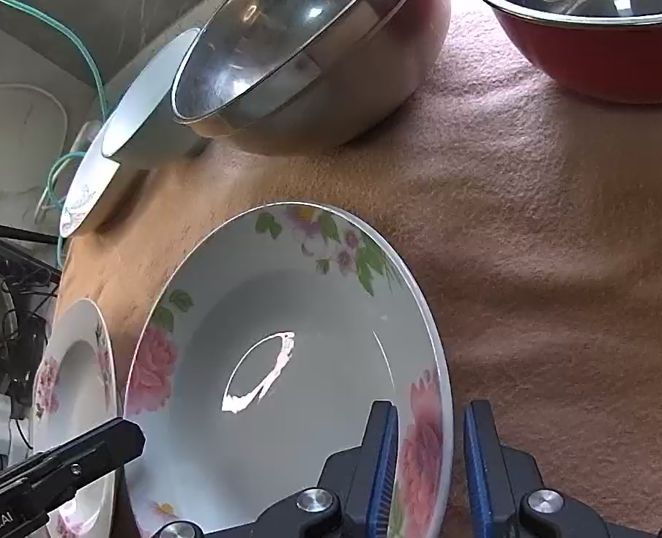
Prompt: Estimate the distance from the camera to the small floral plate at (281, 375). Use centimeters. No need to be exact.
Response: approximately 19 cm

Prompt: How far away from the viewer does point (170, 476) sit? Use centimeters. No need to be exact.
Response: approximately 20 cm

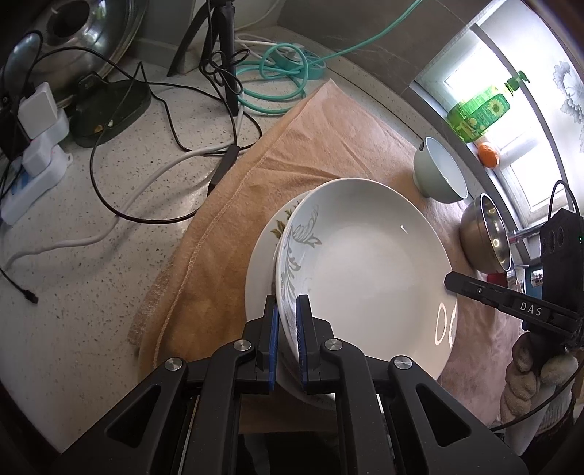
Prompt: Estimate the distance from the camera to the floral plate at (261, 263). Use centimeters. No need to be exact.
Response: approximately 16 cm

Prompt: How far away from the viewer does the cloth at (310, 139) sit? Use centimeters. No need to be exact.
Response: approximately 25 cm

